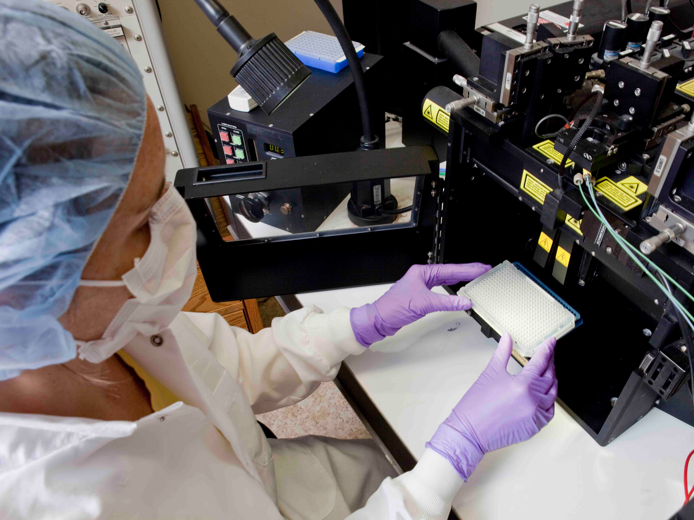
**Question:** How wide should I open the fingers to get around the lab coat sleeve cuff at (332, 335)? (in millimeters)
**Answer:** 67 millimeters

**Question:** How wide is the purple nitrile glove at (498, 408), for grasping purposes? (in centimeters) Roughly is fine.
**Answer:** 8 centimeters

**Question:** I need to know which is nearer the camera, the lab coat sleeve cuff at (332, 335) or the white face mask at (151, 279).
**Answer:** the white face mask

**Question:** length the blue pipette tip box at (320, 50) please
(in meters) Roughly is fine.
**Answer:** 0.12 meters

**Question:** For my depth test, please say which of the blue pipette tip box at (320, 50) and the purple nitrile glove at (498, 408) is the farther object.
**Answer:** the blue pipette tip box

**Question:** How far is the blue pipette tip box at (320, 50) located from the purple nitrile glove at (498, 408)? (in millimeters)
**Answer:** 632 millimeters

